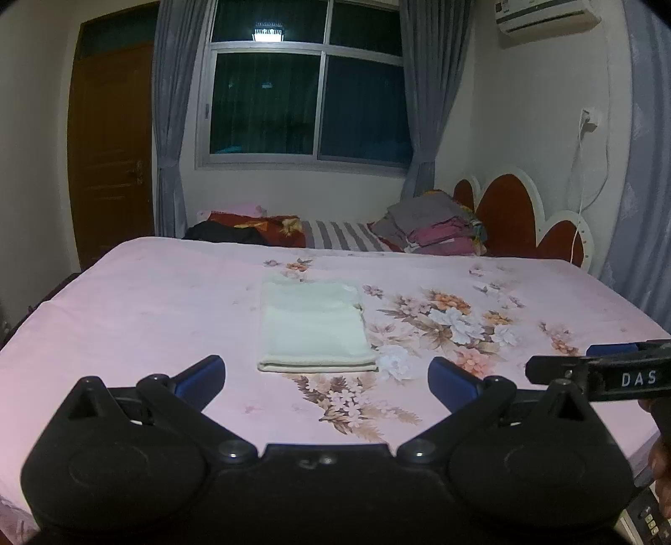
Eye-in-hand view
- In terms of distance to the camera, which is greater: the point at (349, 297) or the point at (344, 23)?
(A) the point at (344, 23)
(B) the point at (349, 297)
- A
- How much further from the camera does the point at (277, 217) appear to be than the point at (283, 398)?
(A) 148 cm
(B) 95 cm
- A
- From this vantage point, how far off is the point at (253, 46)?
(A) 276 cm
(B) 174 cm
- B
